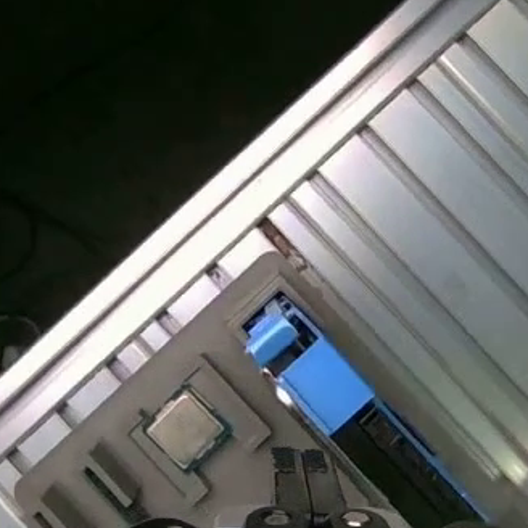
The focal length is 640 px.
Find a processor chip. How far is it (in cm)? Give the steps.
Position in the image: (184, 430)
Endpoints: (164, 452), (208, 407)
Size in pixels = sqrt((208 - 164)^2 + (452 - 407)^2) = 63 px
Real size ≈ 3.5 cm
Depth = focal length * real size / size in pixels = 640 * 3.5 / 63 = 35.6 cm
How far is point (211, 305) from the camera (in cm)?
36.4
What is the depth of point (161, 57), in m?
1.21
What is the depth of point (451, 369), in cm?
36.7
